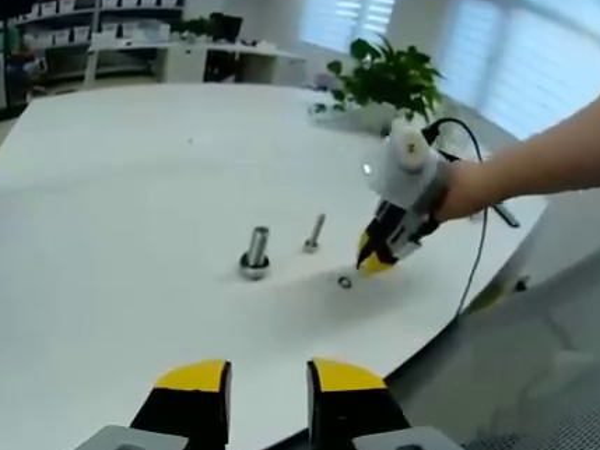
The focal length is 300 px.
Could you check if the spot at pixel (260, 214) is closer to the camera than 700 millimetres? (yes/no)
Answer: yes
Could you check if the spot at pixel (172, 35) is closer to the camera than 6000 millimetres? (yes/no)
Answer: yes
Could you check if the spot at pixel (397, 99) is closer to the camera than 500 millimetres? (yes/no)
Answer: no
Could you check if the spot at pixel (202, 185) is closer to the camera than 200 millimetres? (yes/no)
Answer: no
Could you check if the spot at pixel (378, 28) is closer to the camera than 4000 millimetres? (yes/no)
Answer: yes
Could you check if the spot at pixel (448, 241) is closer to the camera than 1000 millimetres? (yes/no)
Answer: yes
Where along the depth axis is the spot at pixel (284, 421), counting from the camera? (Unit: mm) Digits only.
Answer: 226
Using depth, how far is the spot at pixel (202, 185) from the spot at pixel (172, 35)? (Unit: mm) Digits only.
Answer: 3305
